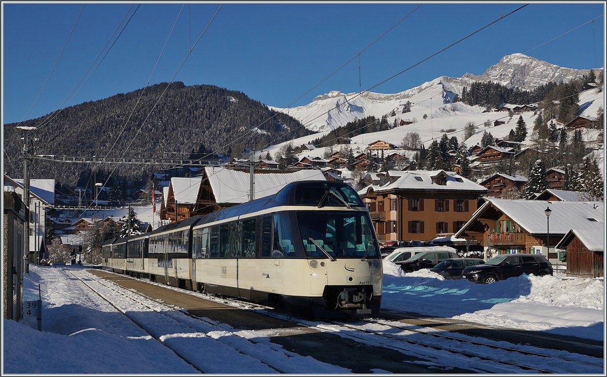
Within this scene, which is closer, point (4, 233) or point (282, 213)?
point (4, 233)

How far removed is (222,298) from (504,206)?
32.7 meters

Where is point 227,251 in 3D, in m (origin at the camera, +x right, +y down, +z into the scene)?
(-2.48, 2.08, 19.64)

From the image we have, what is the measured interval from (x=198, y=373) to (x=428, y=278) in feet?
63.2

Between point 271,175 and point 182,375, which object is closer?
point 182,375

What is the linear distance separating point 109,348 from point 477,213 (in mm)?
44723

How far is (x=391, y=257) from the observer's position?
45125 mm

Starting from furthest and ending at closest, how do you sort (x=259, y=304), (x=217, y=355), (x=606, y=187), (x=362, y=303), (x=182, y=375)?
(x=259, y=304), (x=362, y=303), (x=606, y=187), (x=217, y=355), (x=182, y=375)

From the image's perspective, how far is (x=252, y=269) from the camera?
675 inches

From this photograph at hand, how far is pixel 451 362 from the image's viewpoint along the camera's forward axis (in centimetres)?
917

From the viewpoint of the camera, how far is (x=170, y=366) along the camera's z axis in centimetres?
895

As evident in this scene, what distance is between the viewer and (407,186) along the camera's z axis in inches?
2744

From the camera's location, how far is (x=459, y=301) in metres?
19.8

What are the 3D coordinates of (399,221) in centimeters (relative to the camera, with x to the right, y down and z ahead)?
(1116, 380, 6981)

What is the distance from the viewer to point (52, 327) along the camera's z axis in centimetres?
1523

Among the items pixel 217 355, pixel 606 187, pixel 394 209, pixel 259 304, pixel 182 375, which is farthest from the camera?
pixel 394 209

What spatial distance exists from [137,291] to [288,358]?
64.3ft

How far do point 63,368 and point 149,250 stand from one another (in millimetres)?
30630

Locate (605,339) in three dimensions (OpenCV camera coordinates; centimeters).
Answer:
(481, 241, 957)

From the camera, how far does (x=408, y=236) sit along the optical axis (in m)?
70.5

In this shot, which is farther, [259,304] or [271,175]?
[271,175]

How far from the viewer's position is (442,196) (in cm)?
7169

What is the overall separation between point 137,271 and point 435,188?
129 feet
